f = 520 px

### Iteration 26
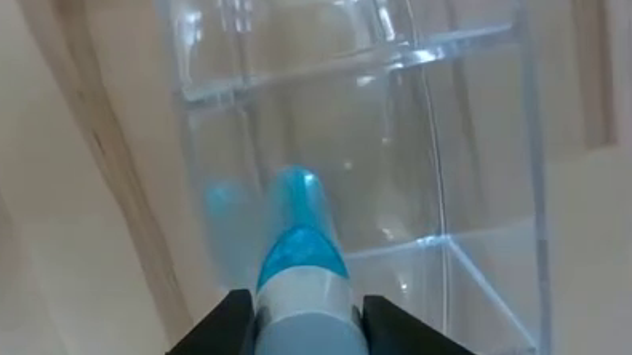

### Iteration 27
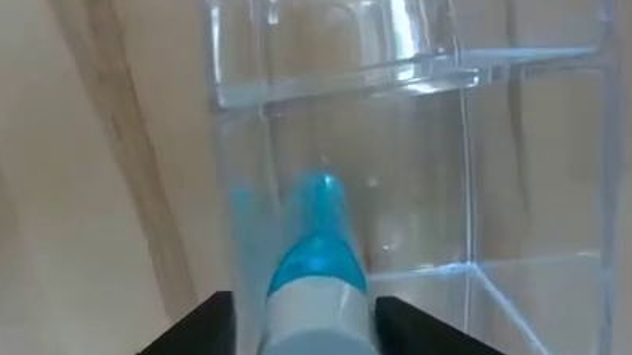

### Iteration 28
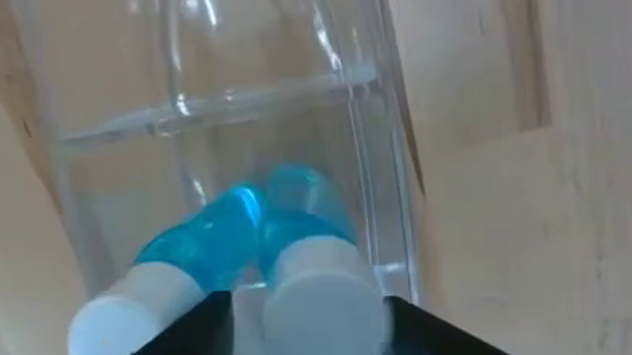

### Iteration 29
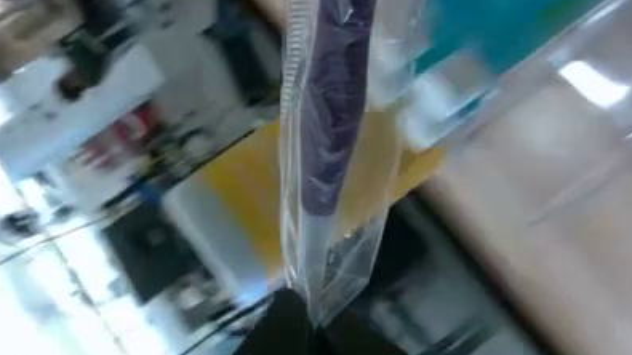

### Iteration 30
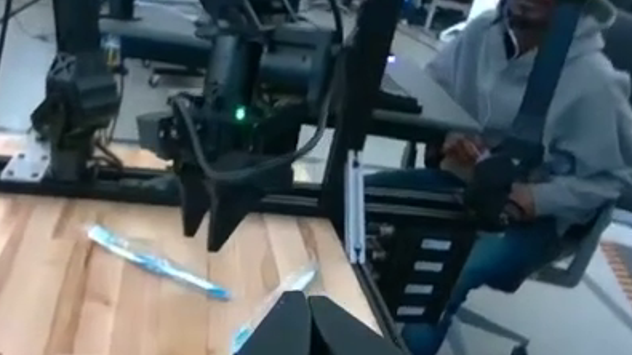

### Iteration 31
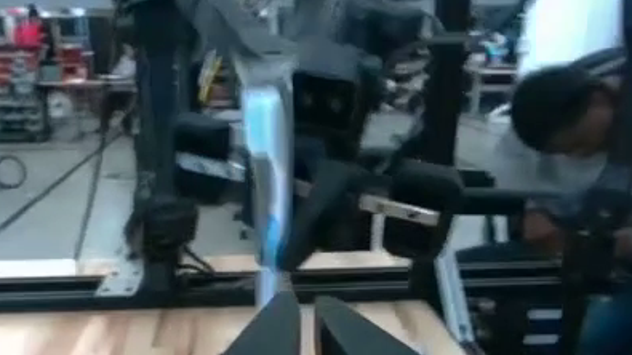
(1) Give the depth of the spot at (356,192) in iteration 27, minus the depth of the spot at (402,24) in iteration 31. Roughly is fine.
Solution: -8 in
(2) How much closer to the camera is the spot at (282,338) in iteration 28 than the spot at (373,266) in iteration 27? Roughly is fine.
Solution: 4 in
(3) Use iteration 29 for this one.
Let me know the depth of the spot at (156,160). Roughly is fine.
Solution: 134 in
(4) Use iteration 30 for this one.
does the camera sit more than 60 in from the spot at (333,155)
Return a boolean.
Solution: false
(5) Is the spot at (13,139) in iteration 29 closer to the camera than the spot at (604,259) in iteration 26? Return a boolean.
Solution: false
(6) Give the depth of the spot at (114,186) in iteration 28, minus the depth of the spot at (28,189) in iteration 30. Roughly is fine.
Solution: -18 in
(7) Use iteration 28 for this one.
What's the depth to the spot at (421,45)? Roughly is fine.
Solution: 7 in
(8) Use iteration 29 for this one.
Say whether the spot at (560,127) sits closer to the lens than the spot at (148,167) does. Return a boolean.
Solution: true
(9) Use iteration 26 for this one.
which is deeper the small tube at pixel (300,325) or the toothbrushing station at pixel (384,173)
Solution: the toothbrushing station
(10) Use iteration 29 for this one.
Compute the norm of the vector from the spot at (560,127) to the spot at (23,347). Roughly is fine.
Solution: 134 in
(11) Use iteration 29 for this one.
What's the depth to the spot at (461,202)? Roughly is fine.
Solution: 18 in
